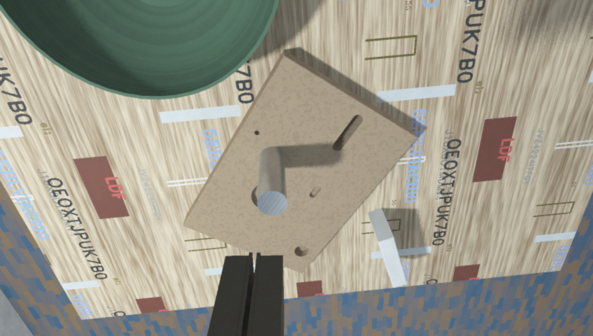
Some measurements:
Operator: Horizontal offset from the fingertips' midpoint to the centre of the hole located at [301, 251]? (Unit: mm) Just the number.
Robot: 179
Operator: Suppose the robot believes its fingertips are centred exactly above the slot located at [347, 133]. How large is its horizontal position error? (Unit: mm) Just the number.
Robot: 82
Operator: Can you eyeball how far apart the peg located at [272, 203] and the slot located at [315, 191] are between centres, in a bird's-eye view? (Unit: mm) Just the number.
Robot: 52
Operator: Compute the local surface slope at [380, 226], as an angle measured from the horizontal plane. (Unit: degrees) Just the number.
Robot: 90
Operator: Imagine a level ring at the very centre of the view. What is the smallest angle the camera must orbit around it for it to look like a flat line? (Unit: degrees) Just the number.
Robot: 59
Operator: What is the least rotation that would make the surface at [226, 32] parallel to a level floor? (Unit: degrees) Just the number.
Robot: 41
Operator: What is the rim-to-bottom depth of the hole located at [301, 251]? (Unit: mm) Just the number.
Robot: 7
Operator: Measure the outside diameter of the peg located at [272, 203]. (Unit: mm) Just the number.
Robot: 21
